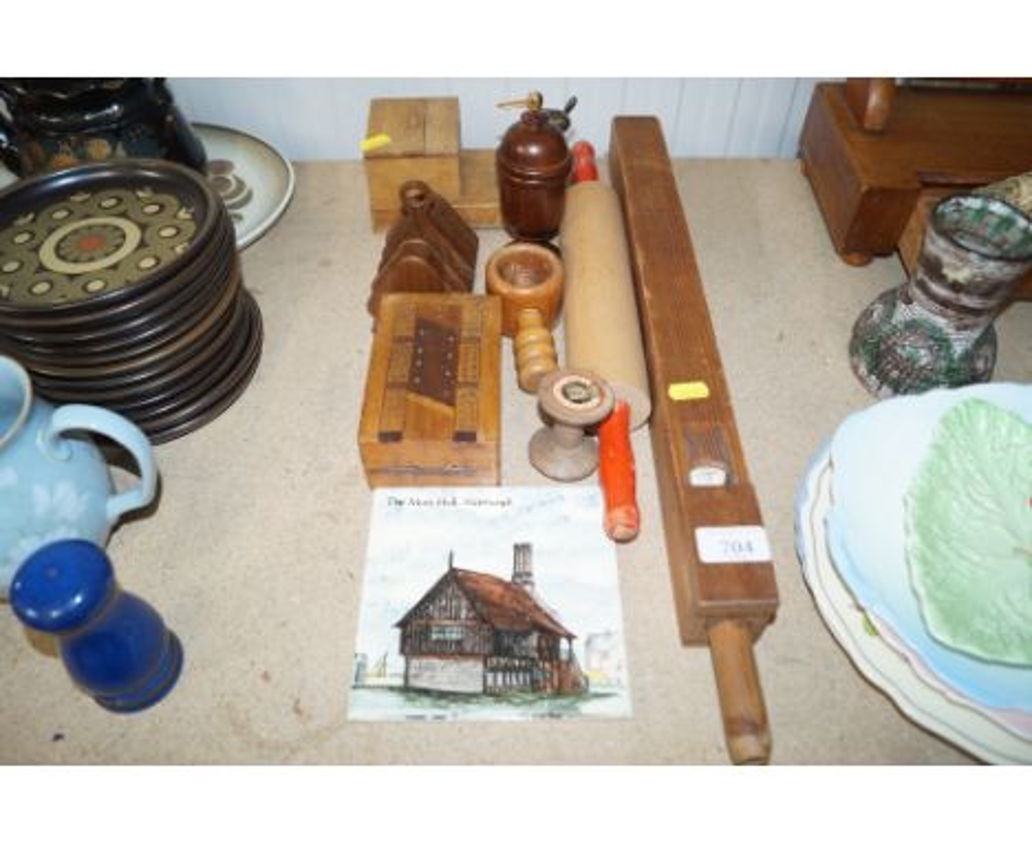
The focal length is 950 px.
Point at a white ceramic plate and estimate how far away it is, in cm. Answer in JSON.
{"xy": [248, 179], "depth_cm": 81.9}
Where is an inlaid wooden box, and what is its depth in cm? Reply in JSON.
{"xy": [433, 391], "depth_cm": 60.3}
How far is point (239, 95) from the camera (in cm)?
84.4
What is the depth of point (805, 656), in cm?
55.5
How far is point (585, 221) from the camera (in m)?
0.73
